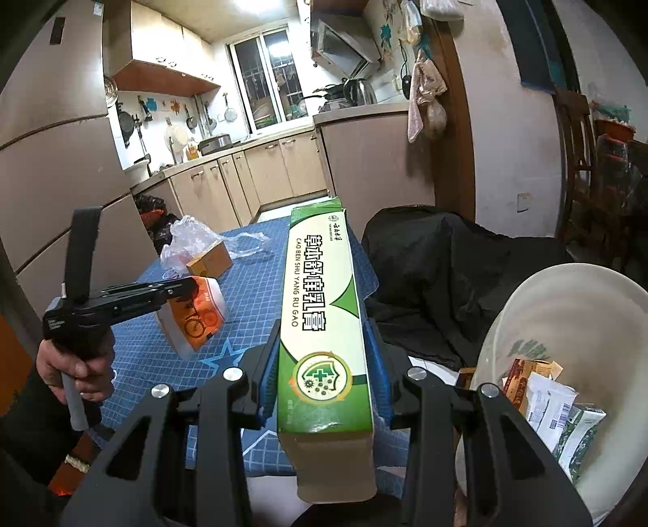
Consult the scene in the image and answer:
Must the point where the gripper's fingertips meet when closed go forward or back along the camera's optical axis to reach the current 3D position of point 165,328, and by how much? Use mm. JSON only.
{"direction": "forward", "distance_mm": 83}

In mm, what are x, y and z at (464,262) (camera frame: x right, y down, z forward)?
(456, -18, 737)

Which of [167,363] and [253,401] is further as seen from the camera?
[167,363]

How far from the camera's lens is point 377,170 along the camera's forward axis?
3.521 ft

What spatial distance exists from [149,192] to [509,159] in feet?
5.761

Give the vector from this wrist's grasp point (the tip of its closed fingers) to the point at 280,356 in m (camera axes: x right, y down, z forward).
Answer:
(-0.021, 0.000, -0.033)

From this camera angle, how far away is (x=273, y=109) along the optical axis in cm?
256.3

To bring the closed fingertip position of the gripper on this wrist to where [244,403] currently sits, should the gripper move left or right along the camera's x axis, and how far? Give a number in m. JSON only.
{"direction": "left", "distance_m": 0.028}

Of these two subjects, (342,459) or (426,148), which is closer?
(342,459)

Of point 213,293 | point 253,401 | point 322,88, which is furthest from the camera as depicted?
point 322,88

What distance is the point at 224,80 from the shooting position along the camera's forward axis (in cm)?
215.5

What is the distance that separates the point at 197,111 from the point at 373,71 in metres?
2.127

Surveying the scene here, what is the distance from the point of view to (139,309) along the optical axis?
0.157m

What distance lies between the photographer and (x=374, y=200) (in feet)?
3.770

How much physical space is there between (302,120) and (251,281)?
283.7 cm

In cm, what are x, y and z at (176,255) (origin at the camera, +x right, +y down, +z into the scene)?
(-30.8, -2.5, 44.0)

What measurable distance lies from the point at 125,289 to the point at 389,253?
77.6cm

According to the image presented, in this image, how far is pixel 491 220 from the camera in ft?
2.980

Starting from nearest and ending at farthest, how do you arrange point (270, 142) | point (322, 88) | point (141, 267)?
1. point (141, 267)
2. point (322, 88)
3. point (270, 142)

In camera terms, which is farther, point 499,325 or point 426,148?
point 426,148

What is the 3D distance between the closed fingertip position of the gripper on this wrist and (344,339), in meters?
0.030

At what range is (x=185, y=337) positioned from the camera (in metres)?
0.231

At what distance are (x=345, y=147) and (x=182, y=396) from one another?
3.678ft

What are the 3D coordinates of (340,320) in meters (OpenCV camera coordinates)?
(0.006, 0.023, 0.107)

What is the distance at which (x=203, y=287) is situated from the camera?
0.824 ft

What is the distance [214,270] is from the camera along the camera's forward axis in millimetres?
422

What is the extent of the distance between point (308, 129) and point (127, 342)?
2464 mm
